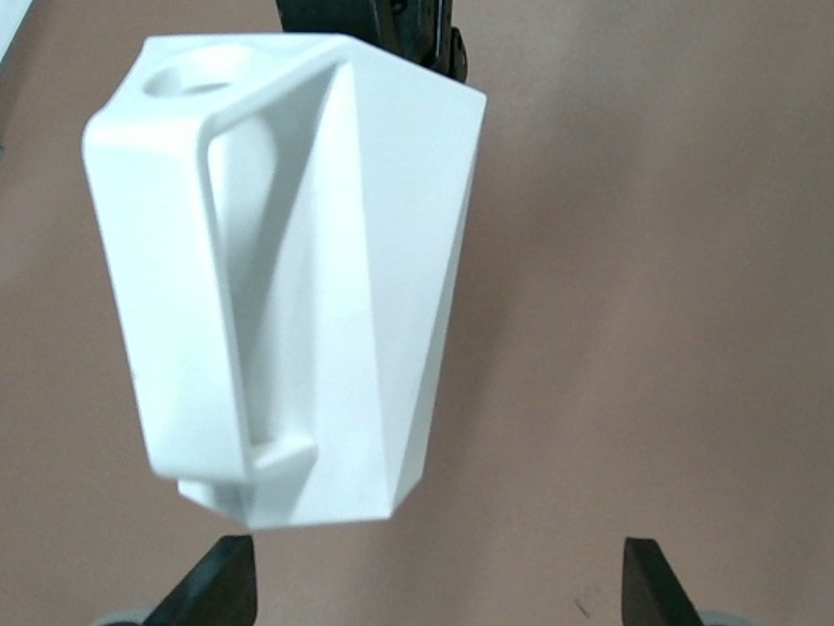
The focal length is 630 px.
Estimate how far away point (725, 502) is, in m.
0.545
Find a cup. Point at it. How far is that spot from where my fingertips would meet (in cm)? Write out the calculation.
Where the fingertips would meet: at (438, 575), depth: about 16.4 cm
Cup: at (304, 270), depth: about 18.3 cm
Ahead = object depth - fingertip depth = 18.3 - 16.4 = 1.9 cm
Right of the fingertips: about -4.0 cm
Down from the fingertips: about -8.2 cm
Total distance = sqrt(ahead^2 + right^2 + down^2) = sqrt(1.9^2 + (-4.0)^2 + (-8.2)^2) = 9.3 cm
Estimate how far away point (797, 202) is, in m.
0.566
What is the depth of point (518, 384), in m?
0.552
